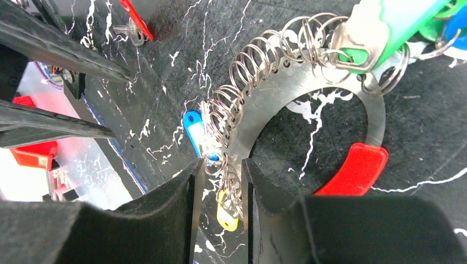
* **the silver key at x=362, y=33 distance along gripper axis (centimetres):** 1.2
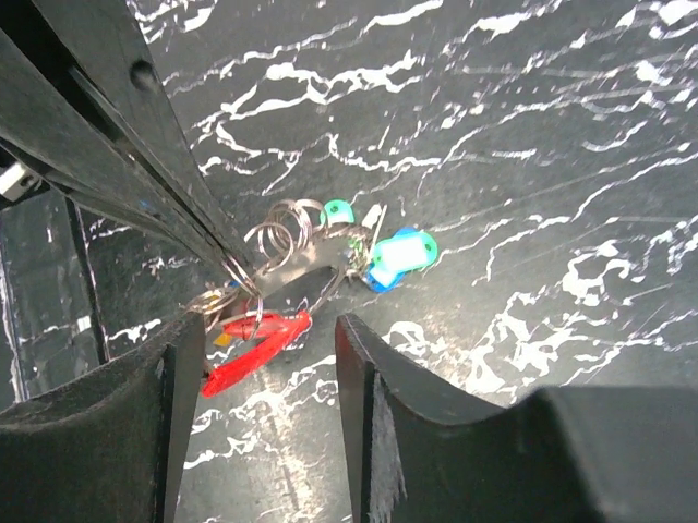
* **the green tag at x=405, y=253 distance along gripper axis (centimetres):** 12.2
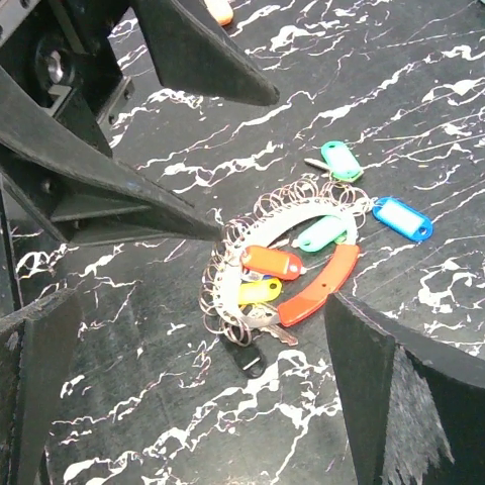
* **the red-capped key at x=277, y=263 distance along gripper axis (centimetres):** 12.7
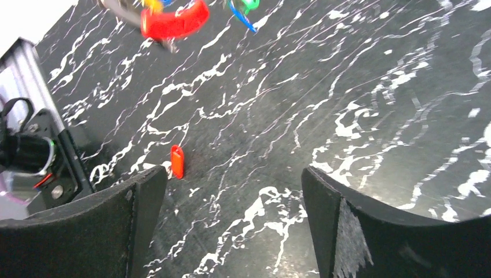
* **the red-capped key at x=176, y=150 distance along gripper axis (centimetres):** 11.1
